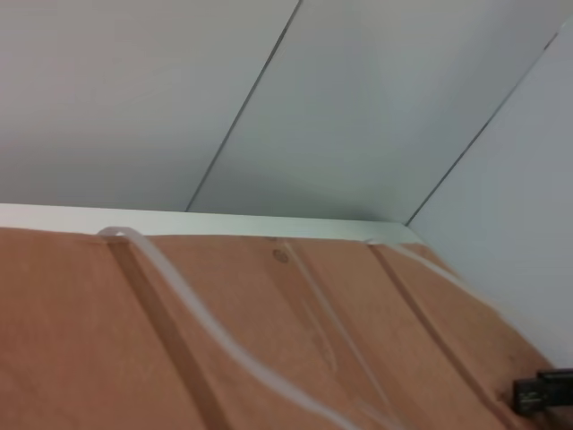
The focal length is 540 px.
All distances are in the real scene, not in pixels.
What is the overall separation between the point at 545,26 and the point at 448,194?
284 mm

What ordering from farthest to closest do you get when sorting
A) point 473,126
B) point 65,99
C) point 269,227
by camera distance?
point 473,126
point 269,227
point 65,99

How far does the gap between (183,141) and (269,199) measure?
17.6cm

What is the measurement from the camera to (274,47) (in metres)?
0.613

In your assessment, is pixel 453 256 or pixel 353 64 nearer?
pixel 353 64

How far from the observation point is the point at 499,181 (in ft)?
2.780

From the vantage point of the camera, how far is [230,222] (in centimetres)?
63.3

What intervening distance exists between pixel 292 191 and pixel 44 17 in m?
0.396

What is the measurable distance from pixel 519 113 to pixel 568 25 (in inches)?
5.36

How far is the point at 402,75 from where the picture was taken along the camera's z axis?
0.731 metres

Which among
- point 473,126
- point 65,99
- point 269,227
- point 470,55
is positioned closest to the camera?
point 65,99

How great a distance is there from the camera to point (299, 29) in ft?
2.014

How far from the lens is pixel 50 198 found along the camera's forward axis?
1.924 ft

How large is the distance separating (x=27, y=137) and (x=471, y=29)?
0.567 meters

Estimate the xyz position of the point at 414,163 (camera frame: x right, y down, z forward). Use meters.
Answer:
(0.211, -0.085, 0.860)

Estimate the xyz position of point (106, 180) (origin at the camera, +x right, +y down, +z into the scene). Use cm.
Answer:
(-19.3, -4.1, 60.8)

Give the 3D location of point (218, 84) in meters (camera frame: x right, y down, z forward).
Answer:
(-0.069, -0.147, 0.603)

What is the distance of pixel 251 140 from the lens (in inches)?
26.77

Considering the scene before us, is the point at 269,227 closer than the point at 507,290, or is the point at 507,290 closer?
the point at 269,227

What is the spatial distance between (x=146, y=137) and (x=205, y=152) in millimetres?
80

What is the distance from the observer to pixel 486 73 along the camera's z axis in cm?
80.1

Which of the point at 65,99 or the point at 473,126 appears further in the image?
the point at 473,126

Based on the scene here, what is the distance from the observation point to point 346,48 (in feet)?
2.169
